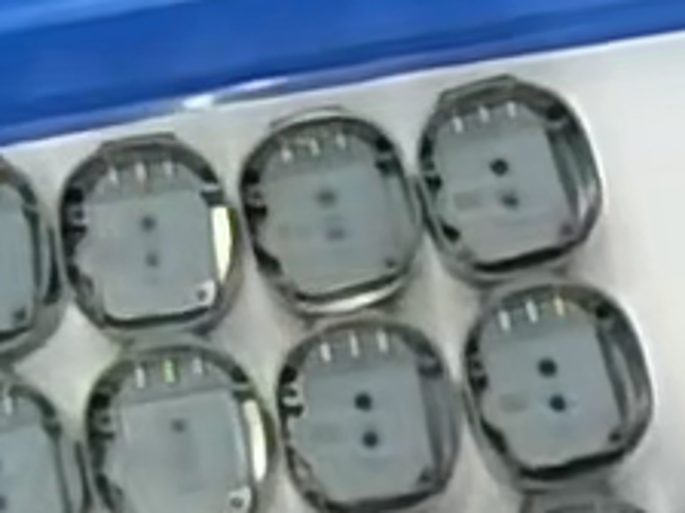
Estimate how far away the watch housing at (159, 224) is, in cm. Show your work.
Opposite edges: (151, 136), (151, 334)
True size ≈ 2.8 cm
Size in pixels = 334 − 136 = 198 px
Focal length ≈ 1870 px
Distance from the camera = focal length × true size ÷ size in pixels = 1870 × 2.8 ÷ 198 = 26.4 cm
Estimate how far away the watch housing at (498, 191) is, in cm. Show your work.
Opposite edges: (502, 77), (502, 278)
True size ≈ 2.9 cm
Size in pixels = 278 − 77 = 201 px
Distance from the camera = focal length × true size ÷ size in pixels = 1870 × 2.9 ÷ 201 = 27.0 cm
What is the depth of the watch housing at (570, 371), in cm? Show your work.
Opposite edges: (555, 282), (555, 483)
True size ≈ 2.8 cm
Size in pixels = 483 − 282 = 201 px
Distance from the camera = focal length × true size ÷ size in pixels = 1870 × 2.8 ÷ 201 = 26.0 cm
